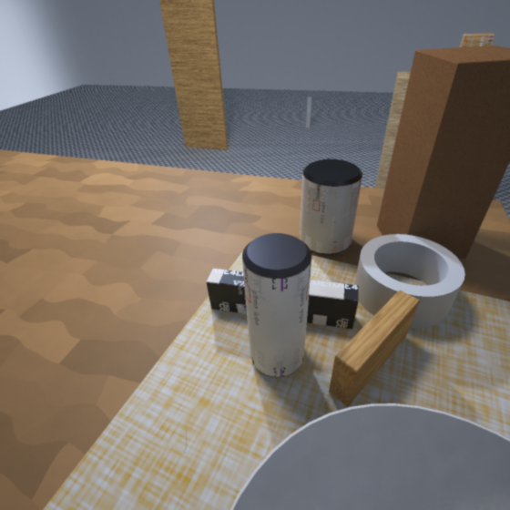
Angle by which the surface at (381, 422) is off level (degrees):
81
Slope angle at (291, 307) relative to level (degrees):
90
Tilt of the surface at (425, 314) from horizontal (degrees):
90
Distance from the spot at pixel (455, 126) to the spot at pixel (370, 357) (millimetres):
243
